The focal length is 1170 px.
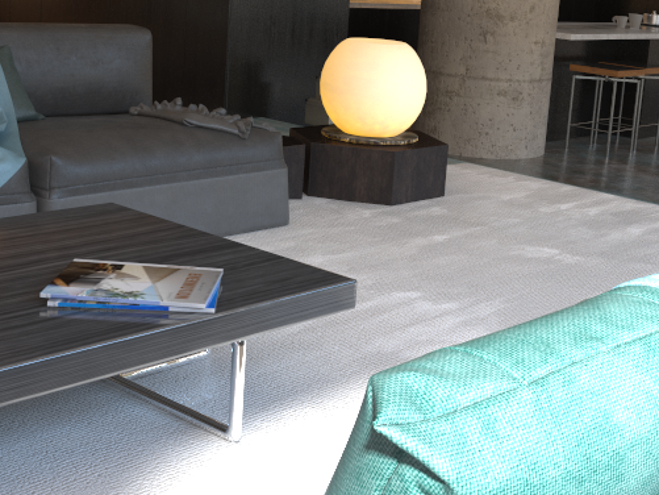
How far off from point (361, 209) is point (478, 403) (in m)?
3.94

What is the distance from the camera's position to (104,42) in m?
4.31

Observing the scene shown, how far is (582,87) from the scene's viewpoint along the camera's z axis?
392 inches

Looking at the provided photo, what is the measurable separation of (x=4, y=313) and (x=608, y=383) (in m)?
1.66

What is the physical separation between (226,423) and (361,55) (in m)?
2.54

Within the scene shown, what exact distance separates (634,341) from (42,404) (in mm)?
1979

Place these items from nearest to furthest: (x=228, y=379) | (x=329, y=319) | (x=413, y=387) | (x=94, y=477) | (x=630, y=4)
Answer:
(x=413, y=387) < (x=94, y=477) < (x=228, y=379) < (x=329, y=319) < (x=630, y=4)

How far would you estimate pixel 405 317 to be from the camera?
134 inches

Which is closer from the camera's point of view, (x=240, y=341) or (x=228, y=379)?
(x=240, y=341)

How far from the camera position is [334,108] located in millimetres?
4930

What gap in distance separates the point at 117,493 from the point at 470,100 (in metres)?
6.74

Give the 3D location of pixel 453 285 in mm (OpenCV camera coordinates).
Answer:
(399, 121, 3754)

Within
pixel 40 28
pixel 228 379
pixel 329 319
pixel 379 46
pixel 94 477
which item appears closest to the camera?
pixel 94 477

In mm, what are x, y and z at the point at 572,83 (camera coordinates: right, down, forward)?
(1979, -1332, 9316)

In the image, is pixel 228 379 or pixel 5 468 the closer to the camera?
pixel 5 468

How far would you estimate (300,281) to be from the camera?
8.55 ft

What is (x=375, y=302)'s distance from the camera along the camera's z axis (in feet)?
11.6

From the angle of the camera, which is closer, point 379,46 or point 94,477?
point 94,477

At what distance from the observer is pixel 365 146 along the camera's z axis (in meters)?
4.82

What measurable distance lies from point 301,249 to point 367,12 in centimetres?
762

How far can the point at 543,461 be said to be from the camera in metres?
0.79

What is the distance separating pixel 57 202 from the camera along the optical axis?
12.0 ft

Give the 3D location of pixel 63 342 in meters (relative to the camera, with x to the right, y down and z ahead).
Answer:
(-0.47, 0.17, 2.15)
